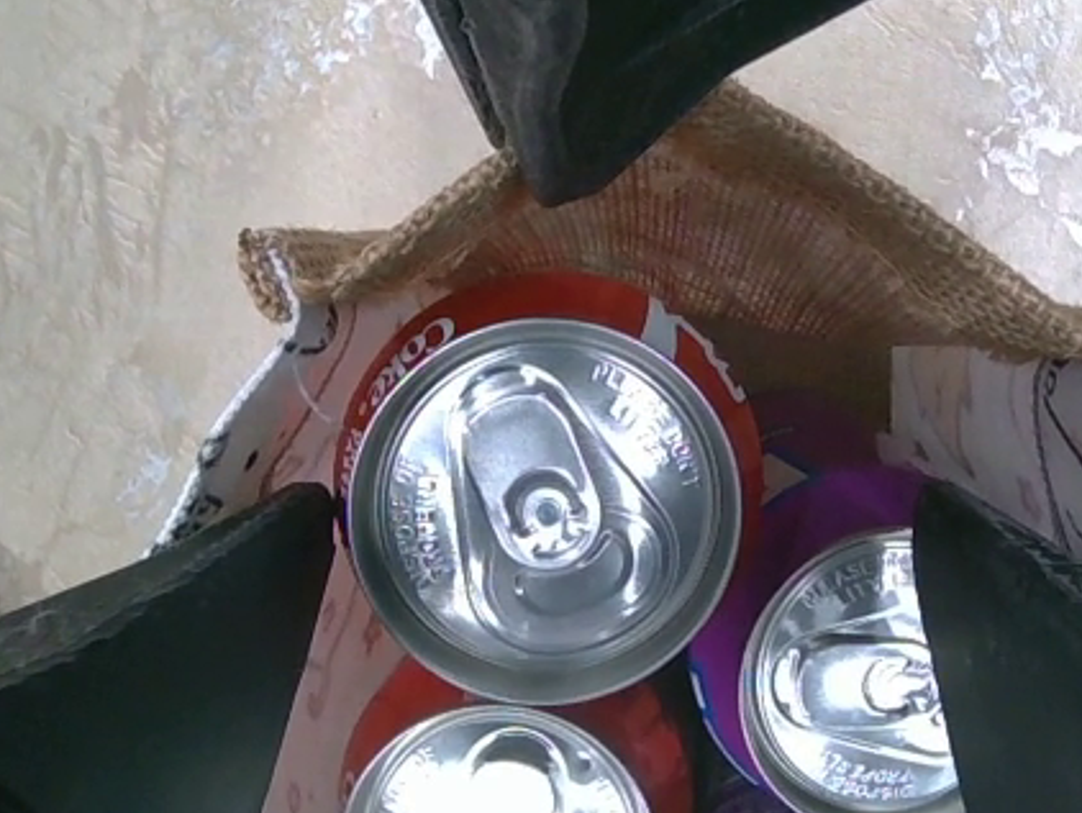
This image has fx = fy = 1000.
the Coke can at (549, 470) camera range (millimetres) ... 136
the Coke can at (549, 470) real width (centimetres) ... 6
